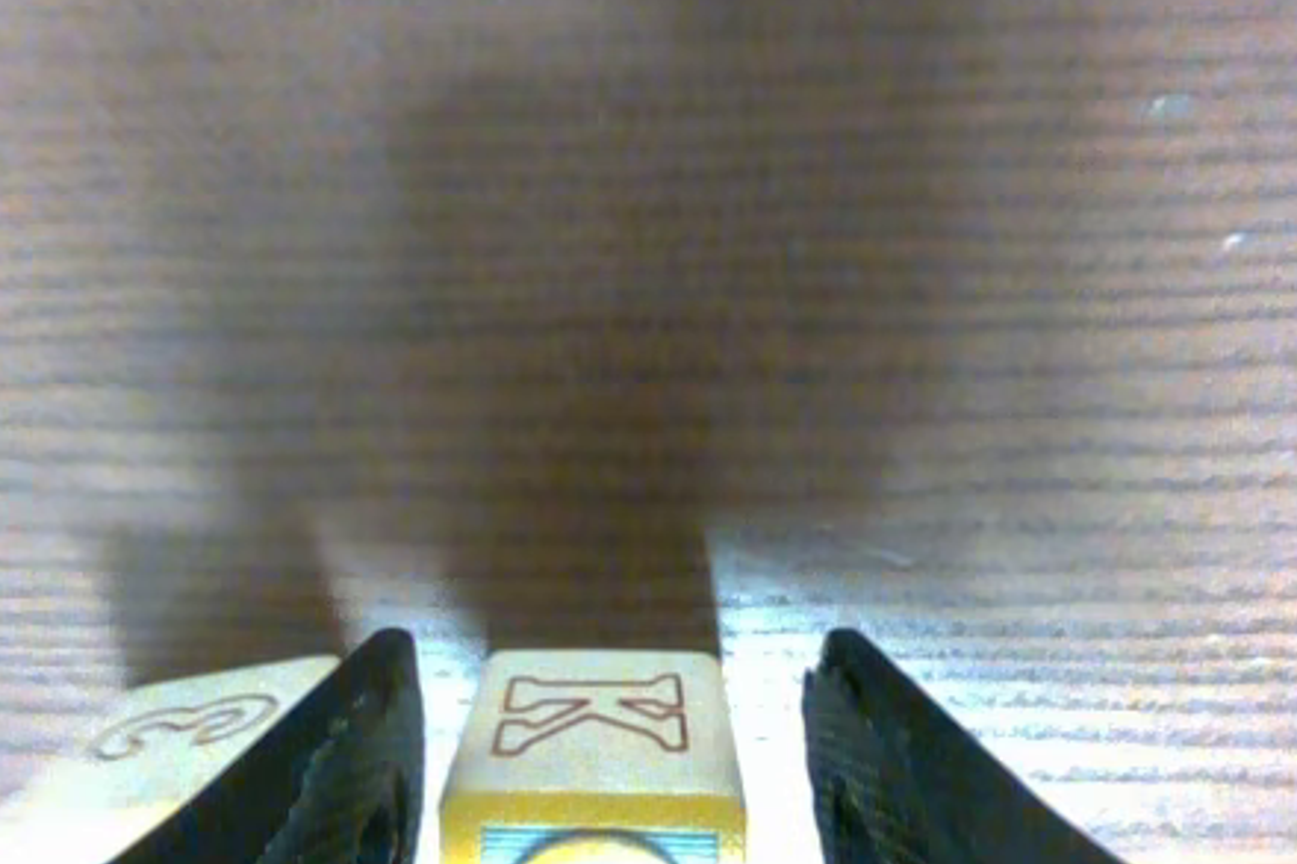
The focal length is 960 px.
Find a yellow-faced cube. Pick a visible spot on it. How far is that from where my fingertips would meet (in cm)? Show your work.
Where the fingertips would meet: at (595, 689), depth: about 9.5 cm
Yellow-faced cube: at (593, 785), depth: about 8.8 cm
Ahead = object depth - fingertip depth = 8.8 - 9.5 = -0.7 cm
Right of the fingertips: about 0.0 cm
Down from the fingertips: about 0.6 cm
Distance = sqrt(ahead^2 + right^2 + down^2) = sqrt((-0.7)^2 + 0.0^2 + 0.6^2) = 0.9 cm
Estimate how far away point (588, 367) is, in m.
0.114
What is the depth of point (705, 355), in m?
0.114
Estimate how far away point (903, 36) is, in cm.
10.8
